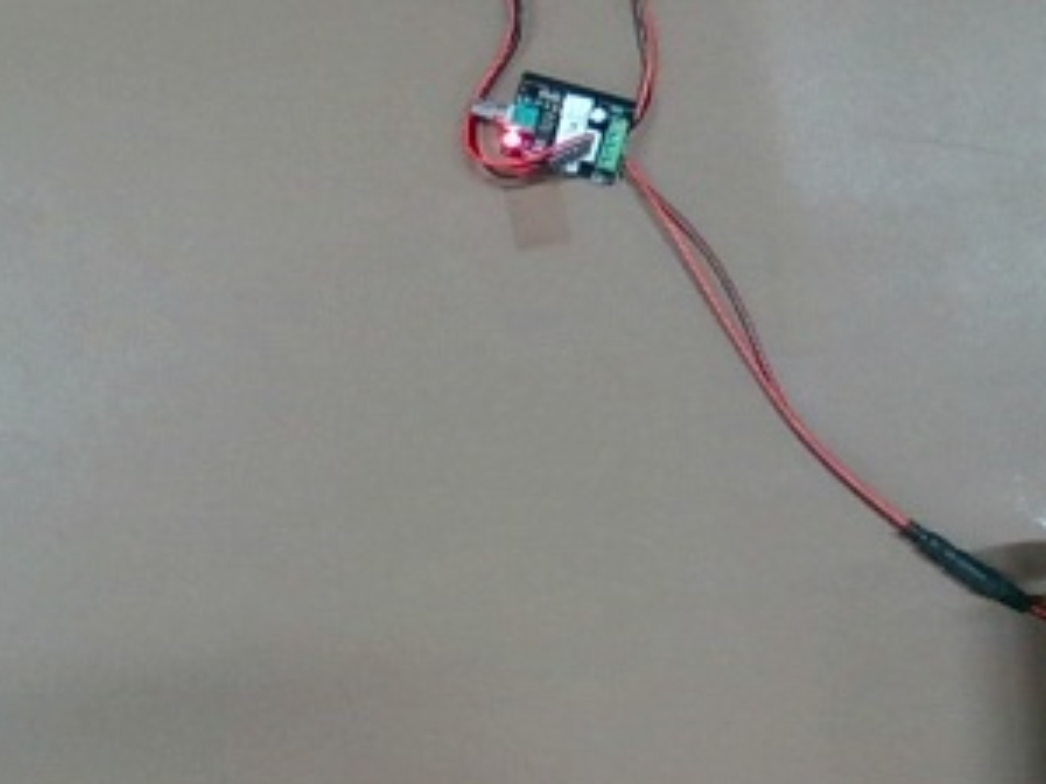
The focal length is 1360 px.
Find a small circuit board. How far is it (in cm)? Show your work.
Position in the image: (547, 113)
Edge pixels: (510, 112), (624, 145)
Size in the image = √((624 - 510)² + (145 - 112)²) = 119 px
True size ≈ 4.8 cm
Distance from the camera = focal length × true size / size in the image = 1360 × 4.8 / 119 = 54.9 cm
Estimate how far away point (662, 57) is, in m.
0.557
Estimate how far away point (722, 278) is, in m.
0.562
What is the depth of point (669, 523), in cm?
57.2
